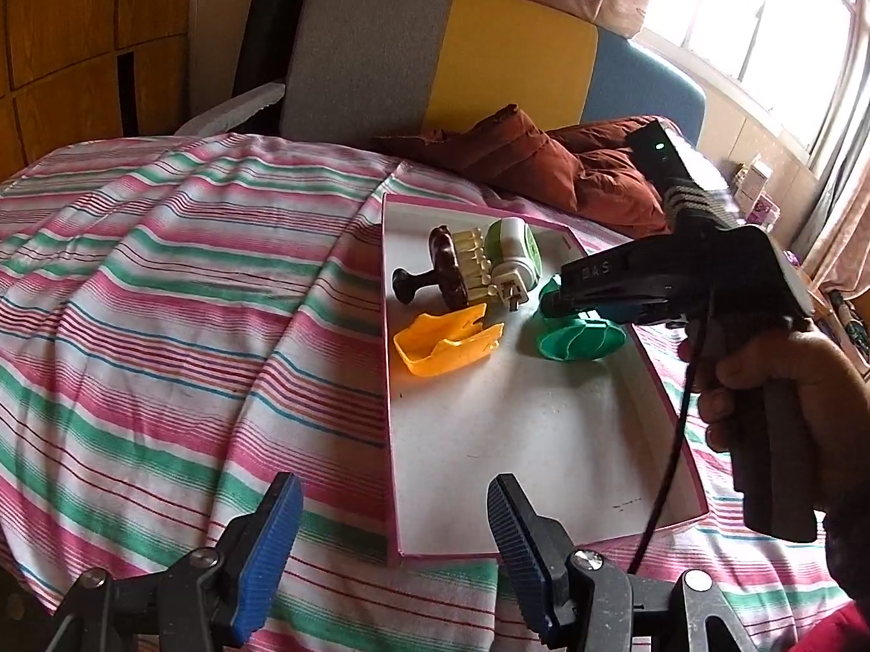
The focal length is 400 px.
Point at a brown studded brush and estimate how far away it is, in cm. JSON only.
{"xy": [449, 267], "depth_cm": 23.3}
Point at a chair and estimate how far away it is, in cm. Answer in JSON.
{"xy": [436, 53], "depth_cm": 71.4}
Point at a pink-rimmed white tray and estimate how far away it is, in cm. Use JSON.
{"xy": [533, 454], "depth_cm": 21.4}
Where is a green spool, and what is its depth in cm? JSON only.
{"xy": [582, 341], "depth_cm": 25.1}
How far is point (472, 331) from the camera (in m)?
0.245
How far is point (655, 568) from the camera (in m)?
0.175
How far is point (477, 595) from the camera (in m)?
0.163
